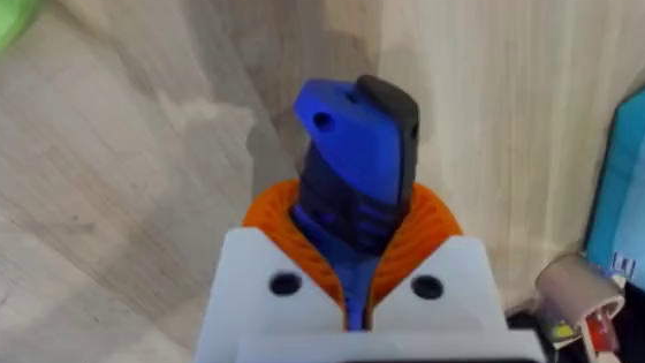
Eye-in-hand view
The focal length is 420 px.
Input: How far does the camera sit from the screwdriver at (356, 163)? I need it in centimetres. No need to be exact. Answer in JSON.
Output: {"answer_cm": 15}
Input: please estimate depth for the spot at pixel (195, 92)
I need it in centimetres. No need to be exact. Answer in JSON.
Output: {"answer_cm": 21}
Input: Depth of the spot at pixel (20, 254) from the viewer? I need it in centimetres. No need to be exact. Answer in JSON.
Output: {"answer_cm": 23}
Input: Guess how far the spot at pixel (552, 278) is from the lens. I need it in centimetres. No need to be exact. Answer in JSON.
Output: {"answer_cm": 43}
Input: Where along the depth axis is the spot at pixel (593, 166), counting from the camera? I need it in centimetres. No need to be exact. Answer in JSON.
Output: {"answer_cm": 35}
